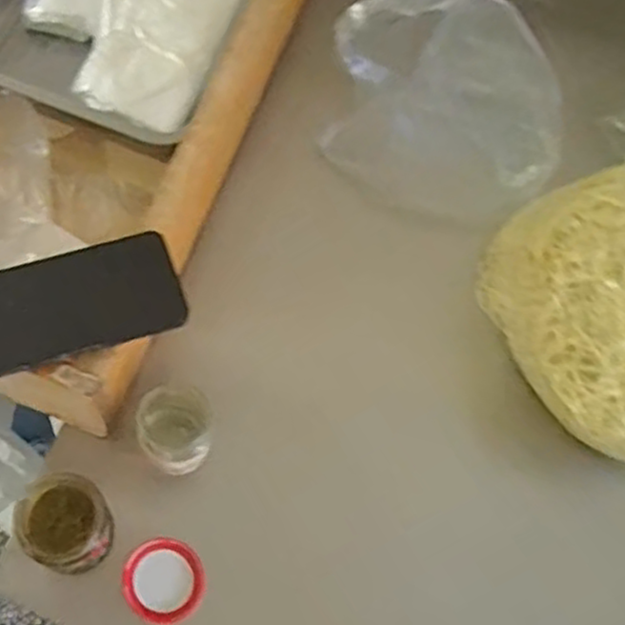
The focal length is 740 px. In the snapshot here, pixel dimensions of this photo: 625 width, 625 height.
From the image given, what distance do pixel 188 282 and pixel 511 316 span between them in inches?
12.59

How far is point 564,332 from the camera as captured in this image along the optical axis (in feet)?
2.111

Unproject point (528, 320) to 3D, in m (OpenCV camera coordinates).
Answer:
(0.179, 0.008, 0.678)

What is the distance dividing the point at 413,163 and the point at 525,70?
5.64 inches

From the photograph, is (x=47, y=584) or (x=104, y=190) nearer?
(x=47, y=584)

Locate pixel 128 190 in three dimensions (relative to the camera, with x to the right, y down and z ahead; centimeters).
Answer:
(-17.4, -11.4, 67.4)

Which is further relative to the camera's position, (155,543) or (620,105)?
(620,105)

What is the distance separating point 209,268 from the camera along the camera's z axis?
30.85 inches

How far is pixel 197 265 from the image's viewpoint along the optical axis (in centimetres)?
78.2

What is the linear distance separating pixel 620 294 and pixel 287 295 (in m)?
0.312

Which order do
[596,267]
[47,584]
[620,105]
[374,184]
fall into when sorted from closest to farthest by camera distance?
[47,584]
[596,267]
[374,184]
[620,105]

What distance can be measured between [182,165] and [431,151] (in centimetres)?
30.1

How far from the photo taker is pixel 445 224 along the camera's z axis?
77.9 centimetres

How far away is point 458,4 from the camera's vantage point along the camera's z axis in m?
0.714

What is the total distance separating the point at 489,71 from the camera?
0.787 metres

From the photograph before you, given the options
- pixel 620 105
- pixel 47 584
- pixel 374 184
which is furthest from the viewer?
pixel 620 105

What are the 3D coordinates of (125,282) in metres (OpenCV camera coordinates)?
(-0.134, -0.021, 0.511)

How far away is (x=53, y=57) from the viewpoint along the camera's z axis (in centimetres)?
74.3

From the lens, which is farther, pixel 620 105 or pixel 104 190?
pixel 620 105

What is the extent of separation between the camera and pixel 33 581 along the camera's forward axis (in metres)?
0.567

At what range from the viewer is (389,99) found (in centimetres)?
76.8

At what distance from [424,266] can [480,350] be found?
0.331ft

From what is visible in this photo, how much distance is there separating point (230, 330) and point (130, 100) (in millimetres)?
256
